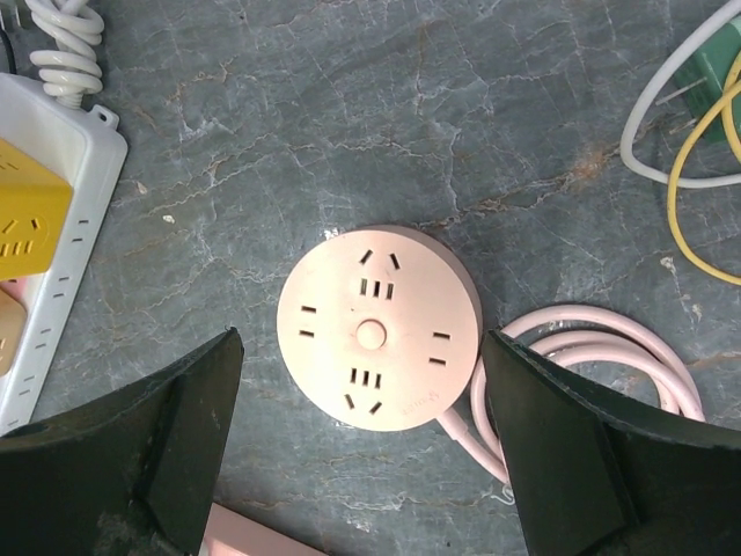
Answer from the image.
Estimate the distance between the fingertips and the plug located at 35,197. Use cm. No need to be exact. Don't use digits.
Twenty centimetres
